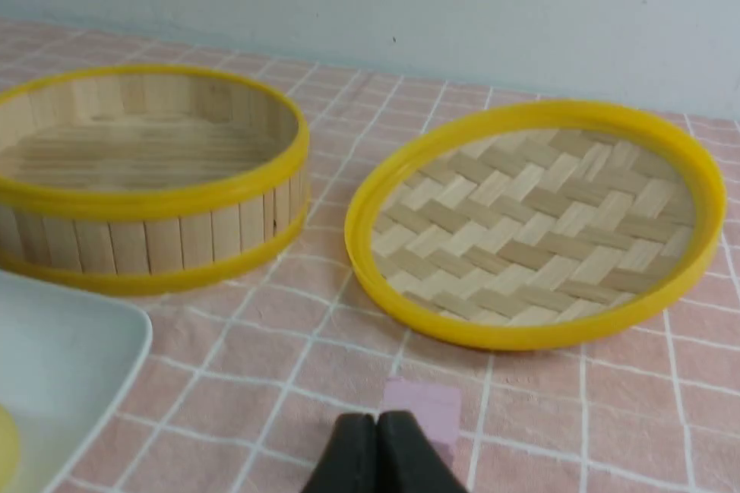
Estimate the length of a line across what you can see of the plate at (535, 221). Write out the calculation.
Physical size ≈ 21.7 cm
Edge pixels: (347, 246), (724, 205)
Size in the image = √((724 - 347)² + (246 - 205)²) = 379 px
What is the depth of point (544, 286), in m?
0.399
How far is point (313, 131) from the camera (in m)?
0.609
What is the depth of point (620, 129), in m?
0.465
